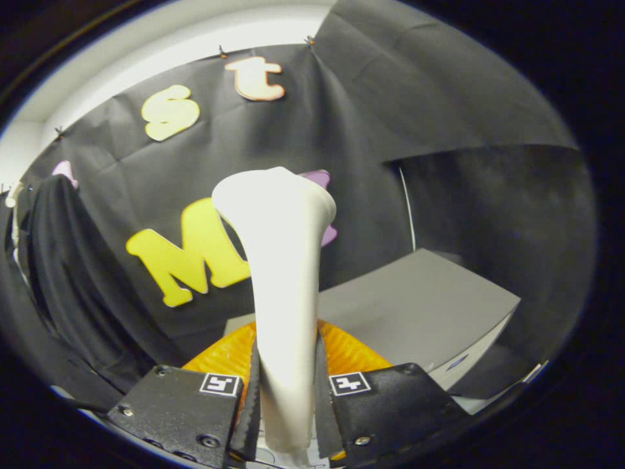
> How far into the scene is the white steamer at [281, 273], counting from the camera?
0.12 metres
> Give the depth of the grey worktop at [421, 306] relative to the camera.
0.32 metres
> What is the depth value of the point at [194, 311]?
0.59 metres
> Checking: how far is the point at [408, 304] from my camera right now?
0.34 metres
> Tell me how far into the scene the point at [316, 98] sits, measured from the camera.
0.60 metres
